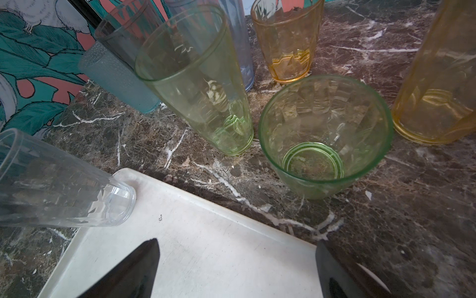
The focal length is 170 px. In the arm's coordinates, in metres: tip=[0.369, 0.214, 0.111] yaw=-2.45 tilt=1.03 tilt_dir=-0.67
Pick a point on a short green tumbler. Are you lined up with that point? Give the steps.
Short green tumbler: pixel (326, 132)
Going straight down, the gripper lands at: (266, 253)
Offset right in the image ≈ 0.078 m
Offset up in the image ≈ 0.104 m
Image right, in the arm's axes = (cos(yaw), sin(yaw)) = (cos(-2.45), sin(-2.45)) = (-0.770, -0.638)
Image up, in the arm's axes = (-sin(yaw), cos(yaw)) = (0.638, -0.770)
Move = offset right * image right + offset up * image up = 0.078 * (-0.770, -0.638) + 0.104 * (0.638, -0.770) = (0.006, -0.130) m
New position = tip + move = (0.369, 0.214) + (0.006, -0.130) = (0.375, 0.084) m
Length of the move = sqrt(0.006^2 + (-0.130)^2) = 0.130 m
Lined up (within 0.02 m)? 0.130 >= 0.02, so no
